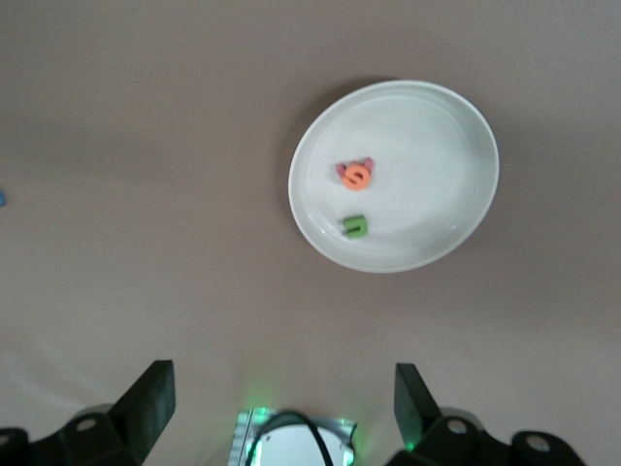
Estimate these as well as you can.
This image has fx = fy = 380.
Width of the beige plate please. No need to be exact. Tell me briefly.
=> Best guess: 20 centimetres.
